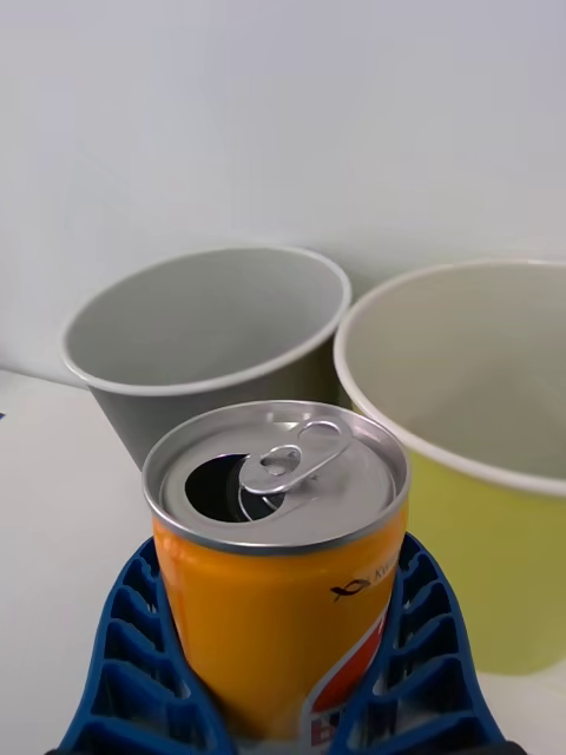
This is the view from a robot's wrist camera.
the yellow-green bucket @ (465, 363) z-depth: 0.361 m
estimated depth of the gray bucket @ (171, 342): 0.421 m
